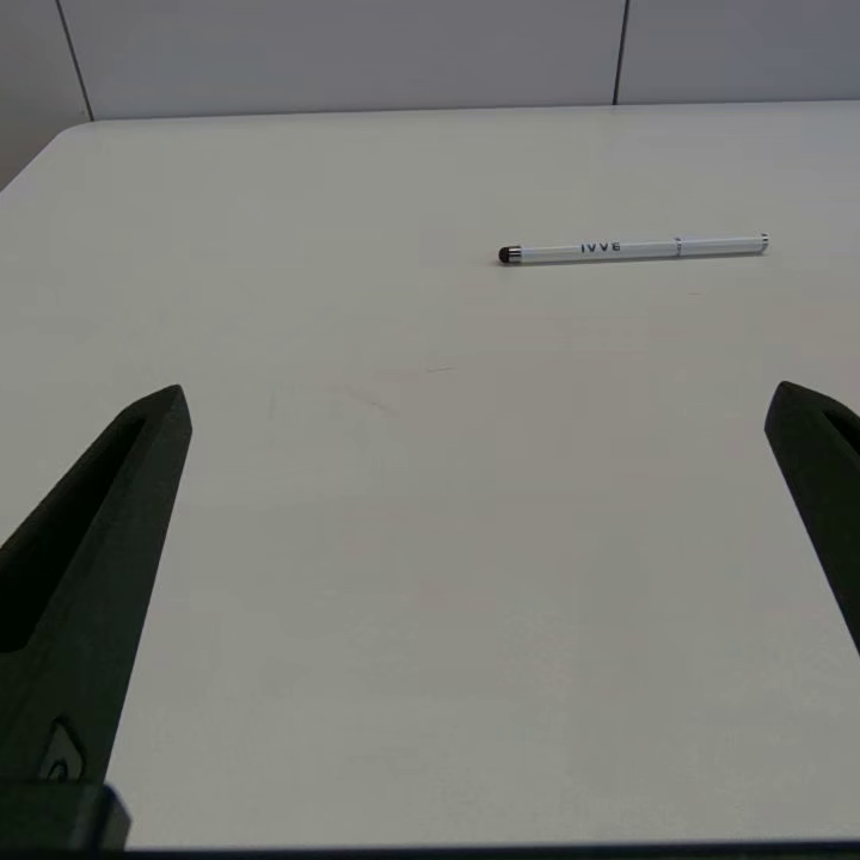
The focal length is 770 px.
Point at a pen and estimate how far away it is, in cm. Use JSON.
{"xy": [682, 246], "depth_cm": 40.5}
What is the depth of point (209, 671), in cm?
22.4
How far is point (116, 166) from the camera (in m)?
0.528
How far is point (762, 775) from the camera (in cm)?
19.6
